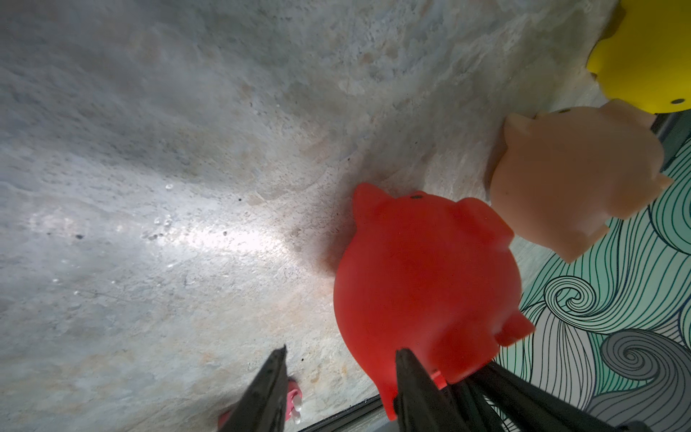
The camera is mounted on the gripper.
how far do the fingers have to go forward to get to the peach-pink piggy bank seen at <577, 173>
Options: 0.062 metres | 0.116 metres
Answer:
0.116 metres
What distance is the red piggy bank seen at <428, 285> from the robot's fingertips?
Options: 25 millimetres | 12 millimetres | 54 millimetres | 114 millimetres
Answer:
54 millimetres
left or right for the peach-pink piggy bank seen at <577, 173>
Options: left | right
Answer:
right
